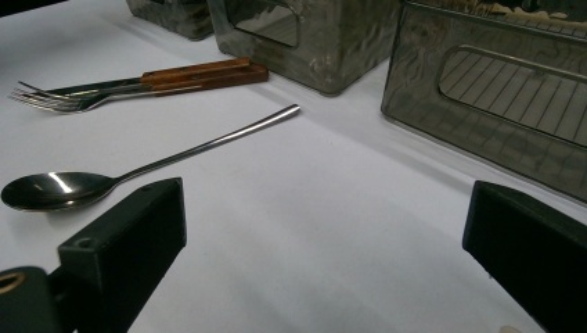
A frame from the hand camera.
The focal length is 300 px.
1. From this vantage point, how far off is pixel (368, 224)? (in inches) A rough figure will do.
6 inches
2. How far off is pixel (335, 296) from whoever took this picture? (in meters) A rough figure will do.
0.13 meters
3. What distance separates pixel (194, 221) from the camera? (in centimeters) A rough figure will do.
17 centimeters
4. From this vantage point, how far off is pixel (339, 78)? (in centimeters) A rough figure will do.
23 centimeters
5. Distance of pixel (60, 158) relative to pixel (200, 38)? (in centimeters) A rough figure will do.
19 centimeters
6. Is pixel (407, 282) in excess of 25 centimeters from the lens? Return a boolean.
false
